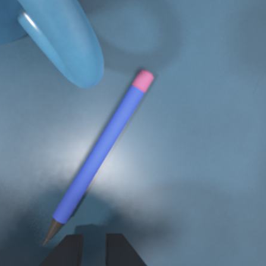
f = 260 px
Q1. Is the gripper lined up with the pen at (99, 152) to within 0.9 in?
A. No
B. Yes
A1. A

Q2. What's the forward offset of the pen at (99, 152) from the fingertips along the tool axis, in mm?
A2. 15 mm

